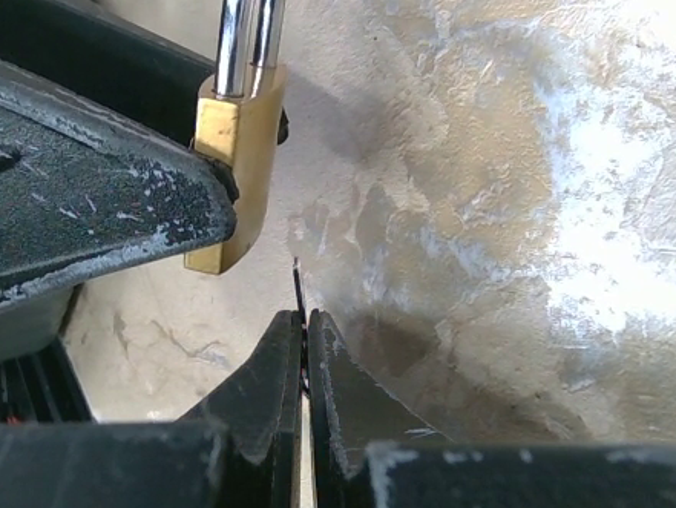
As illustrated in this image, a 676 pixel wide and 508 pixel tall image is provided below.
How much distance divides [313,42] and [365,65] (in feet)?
0.076

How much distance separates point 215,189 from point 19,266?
3.9 cm

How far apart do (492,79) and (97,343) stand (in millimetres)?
262

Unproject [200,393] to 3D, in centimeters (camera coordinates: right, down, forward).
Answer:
(-5.2, 5.2, 22.3)

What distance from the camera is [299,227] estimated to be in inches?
6.69

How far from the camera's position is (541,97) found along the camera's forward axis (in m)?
0.111

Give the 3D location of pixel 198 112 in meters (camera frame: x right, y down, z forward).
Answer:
(-0.022, -0.022, 0.093)

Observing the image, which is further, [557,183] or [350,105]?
[350,105]

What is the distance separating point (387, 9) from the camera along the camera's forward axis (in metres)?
0.140

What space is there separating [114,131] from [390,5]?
0.255 ft

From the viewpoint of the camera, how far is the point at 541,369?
113 millimetres

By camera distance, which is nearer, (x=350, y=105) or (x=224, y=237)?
(x=224, y=237)

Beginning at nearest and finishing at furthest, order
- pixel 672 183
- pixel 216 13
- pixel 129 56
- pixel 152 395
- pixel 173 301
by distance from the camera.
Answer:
pixel 672 183
pixel 129 56
pixel 216 13
pixel 173 301
pixel 152 395

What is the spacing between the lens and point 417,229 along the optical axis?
13.6cm

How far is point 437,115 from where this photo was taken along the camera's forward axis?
0.130m

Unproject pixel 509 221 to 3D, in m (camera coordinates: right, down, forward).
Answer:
(0.033, -0.006, 0.117)

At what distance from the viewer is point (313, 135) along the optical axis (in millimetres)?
163

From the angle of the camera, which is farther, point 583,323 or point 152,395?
point 152,395

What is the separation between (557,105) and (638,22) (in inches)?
0.70

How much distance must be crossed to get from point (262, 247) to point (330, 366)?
8.6cm

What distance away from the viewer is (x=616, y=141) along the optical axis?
0.101 m

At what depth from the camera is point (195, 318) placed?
223 mm

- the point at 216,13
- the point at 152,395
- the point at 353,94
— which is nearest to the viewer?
the point at 353,94
